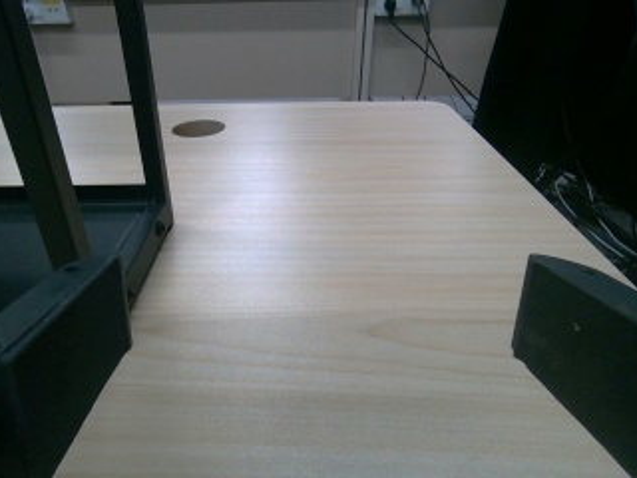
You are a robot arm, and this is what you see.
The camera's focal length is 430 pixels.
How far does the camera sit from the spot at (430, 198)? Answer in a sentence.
The range from the camera to the spot at (430, 198) is 31.3 centimetres.
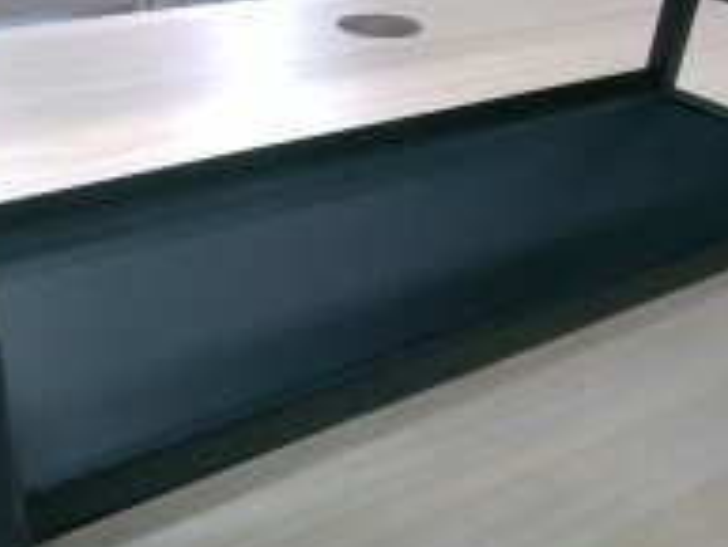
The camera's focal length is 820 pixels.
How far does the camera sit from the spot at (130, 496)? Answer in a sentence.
The range from the camera to the spot at (130, 496) is 15.9 centimetres.
